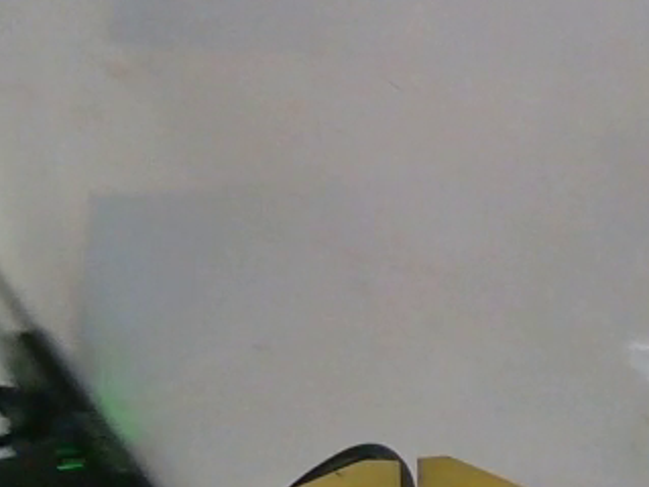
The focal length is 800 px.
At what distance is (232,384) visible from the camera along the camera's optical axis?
26.6cm

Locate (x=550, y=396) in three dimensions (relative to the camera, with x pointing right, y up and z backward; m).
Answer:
(0.047, -0.032, -0.165)

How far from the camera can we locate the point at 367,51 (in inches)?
7.85

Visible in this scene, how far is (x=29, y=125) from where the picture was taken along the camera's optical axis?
0.39 m

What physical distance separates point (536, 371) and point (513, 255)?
25mm

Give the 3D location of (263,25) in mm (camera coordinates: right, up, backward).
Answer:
(-17, 64, -234)

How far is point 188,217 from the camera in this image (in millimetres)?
279

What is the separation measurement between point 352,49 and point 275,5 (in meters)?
0.04

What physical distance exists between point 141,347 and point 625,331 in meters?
0.21

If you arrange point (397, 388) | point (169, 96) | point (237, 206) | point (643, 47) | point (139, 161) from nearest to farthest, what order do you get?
point (643, 47), point (397, 388), point (237, 206), point (169, 96), point (139, 161)

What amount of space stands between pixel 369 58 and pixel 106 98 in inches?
6.17

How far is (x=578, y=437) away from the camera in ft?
0.53

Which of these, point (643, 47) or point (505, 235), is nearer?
point (643, 47)

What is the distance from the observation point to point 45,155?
380 millimetres

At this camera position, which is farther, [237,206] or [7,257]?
[7,257]

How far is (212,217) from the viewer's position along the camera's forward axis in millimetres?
267

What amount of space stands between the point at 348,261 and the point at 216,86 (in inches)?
3.18

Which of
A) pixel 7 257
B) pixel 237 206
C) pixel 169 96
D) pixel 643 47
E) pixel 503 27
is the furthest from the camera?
pixel 7 257

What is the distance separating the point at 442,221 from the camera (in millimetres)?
184

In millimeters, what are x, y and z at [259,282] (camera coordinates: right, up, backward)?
(-19, -12, -248)

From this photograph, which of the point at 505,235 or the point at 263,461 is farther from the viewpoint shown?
the point at 263,461

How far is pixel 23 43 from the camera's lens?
1.281 ft

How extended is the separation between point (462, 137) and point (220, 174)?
0.346 ft
